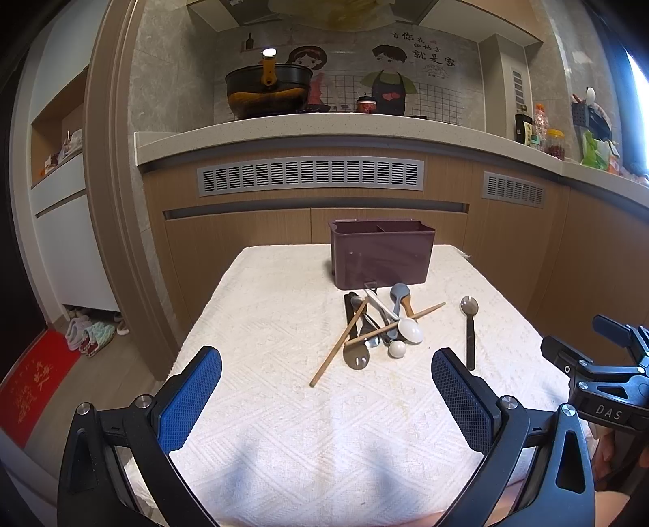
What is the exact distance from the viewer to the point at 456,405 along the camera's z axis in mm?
78

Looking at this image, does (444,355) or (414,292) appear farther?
(414,292)

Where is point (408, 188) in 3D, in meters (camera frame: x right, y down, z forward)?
(0.212, -0.220, 0.587)

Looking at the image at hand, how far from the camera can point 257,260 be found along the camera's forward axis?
1.819 ft

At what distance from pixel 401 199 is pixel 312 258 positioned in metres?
0.279

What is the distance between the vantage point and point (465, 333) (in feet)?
1.053

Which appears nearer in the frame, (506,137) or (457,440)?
(457,440)

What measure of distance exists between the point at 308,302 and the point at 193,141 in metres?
0.499

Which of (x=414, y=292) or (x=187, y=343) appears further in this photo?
(x=414, y=292)

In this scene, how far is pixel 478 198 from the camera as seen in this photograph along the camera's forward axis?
589 millimetres

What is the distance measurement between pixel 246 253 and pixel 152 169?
0.401m

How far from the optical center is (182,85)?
63.3 cm

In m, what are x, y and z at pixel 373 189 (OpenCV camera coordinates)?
(0.121, -0.212, 0.591)

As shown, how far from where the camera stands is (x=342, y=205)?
0.619 meters

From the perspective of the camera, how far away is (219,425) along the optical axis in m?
0.203

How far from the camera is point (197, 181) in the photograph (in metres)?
0.575

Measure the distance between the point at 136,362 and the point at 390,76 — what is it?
1.787 meters

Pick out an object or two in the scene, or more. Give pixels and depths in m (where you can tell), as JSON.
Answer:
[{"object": "white-cloth table", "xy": [284, 405], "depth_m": 0.233}, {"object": "black wok", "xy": [268, 91], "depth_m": 0.599}, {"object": "dark long-handled spoon", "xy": [469, 328], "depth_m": 0.320}, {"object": "dark maroon utensil holder", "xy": [381, 253], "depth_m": 0.414}, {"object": "red mat", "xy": [29, 389]}]
